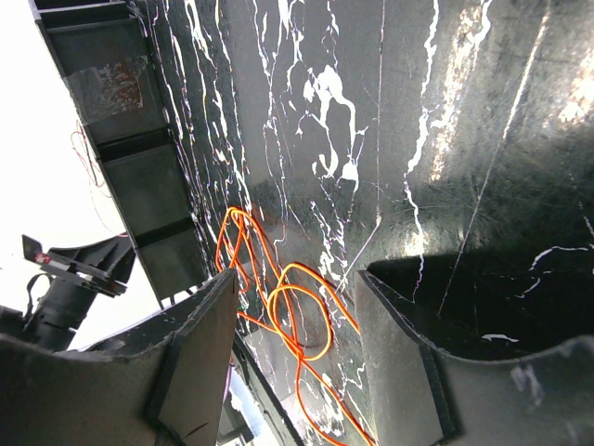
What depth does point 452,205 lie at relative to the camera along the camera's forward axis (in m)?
0.096

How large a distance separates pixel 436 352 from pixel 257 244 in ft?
0.677

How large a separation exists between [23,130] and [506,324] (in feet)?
2.327

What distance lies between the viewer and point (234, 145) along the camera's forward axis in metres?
0.228

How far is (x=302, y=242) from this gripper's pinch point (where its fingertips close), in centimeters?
4.3

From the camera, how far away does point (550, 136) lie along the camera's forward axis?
2.71 inches

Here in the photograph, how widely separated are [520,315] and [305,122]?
9.9 cm

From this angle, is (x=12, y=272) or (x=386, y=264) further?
(x=12, y=272)

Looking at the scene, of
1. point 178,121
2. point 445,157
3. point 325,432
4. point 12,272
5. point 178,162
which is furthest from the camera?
point 12,272

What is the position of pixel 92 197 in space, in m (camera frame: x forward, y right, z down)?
(0.687, -0.397, -0.056)

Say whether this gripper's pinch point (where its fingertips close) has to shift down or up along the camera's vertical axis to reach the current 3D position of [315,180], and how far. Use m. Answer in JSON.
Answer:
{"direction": "up", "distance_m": 0.039}

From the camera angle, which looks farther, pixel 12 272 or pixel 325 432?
pixel 12 272

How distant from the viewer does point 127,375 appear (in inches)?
2.16

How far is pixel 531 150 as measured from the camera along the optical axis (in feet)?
0.240

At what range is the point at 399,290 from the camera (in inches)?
5.17

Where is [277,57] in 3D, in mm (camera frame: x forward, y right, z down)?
(144, -9, -68)

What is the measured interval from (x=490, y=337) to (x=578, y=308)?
29 millimetres

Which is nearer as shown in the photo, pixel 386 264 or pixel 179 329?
pixel 179 329

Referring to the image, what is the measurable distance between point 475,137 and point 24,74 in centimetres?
67.0

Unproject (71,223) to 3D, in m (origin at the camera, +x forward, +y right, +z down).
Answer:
(0.693, -0.442, -0.007)

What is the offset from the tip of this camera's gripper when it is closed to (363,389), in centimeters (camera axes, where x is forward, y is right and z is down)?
(4.7, 3.6, 6.9)

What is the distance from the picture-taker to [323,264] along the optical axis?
179mm

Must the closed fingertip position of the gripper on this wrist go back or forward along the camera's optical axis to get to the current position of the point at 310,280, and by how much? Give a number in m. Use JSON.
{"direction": "forward", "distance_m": 0.052}

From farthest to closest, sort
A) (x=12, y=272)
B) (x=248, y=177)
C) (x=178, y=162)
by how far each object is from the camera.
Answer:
1. (x=12, y=272)
2. (x=178, y=162)
3. (x=248, y=177)

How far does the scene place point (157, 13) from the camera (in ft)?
0.878

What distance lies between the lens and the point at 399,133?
0.337 feet
